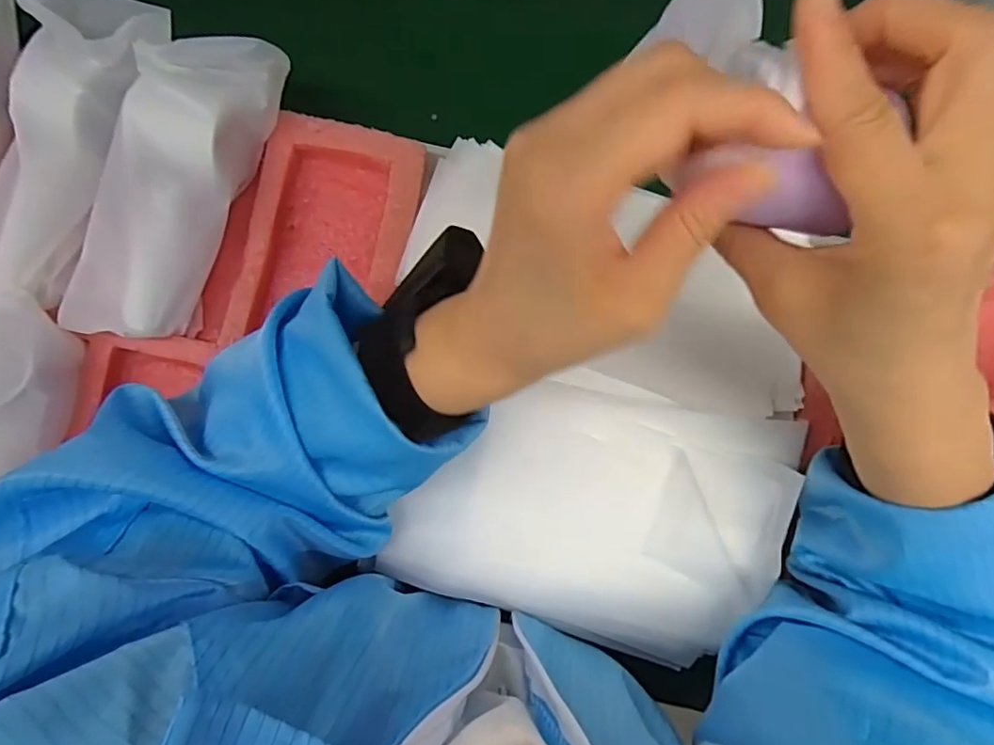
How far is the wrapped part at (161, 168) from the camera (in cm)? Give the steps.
Edge pixels: (221, 35), (132, 337)
Actual span ≈ 18.8 cm
Apparent span = √((221 - 132)² + (337 - 35)²) = 315 px
Focal length ≈ 550 px
Distance = focal length × actual span / apparent span = 550 × 18.8 / 315 = 32.8 cm
